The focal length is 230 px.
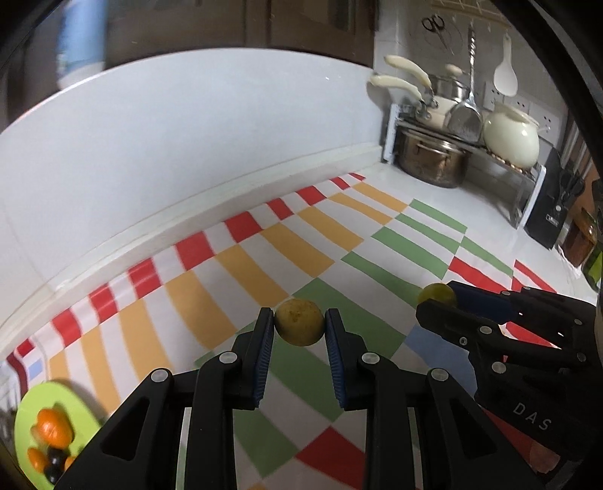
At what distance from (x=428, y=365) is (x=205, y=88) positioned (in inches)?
14.56

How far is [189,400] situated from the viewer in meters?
0.063

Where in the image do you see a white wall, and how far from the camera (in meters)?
(189,151), 0.232 meters

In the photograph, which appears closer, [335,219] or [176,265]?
[176,265]

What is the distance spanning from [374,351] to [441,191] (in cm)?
44.8

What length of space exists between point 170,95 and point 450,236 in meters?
0.431

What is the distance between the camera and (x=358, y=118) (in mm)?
424

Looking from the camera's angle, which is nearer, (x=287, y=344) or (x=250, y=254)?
(x=287, y=344)

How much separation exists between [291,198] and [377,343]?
256 mm

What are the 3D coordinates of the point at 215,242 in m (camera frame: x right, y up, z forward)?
(-0.109, 0.018, 0.286)

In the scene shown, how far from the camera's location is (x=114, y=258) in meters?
0.208

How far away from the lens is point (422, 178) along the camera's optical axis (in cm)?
47.7

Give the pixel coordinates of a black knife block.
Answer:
(554, 211)

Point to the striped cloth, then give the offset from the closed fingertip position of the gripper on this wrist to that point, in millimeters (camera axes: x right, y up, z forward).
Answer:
(264, 264), offset (-40, 25, 135)

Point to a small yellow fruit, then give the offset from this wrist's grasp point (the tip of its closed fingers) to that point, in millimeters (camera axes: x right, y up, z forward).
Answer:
[299, 326], offset (0, -1, -17)

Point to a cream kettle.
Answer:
[511, 140]

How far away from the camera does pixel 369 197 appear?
392 millimetres

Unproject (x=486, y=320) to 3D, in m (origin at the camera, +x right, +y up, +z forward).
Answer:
(0.098, -0.034, 0.088)

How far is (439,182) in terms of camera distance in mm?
462

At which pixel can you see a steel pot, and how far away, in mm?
[430,158], 435 mm

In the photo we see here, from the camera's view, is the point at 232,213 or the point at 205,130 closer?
the point at 205,130

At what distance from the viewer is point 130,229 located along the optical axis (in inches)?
8.74

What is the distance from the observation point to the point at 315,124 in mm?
352
